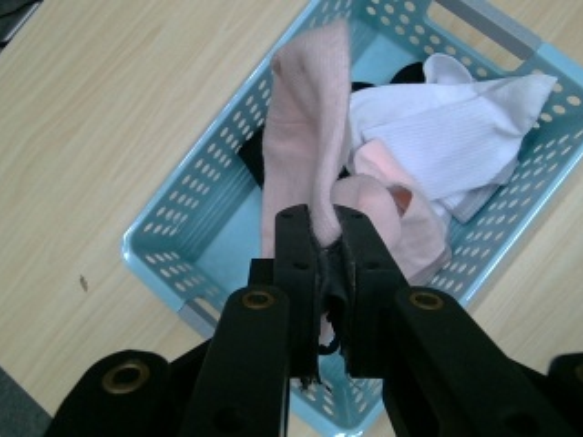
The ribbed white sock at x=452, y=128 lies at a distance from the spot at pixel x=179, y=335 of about 29.0 cm.
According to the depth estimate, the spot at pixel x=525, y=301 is 33.6 cm from the camera.
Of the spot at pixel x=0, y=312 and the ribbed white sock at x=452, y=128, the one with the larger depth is the spot at pixel x=0, y=312.
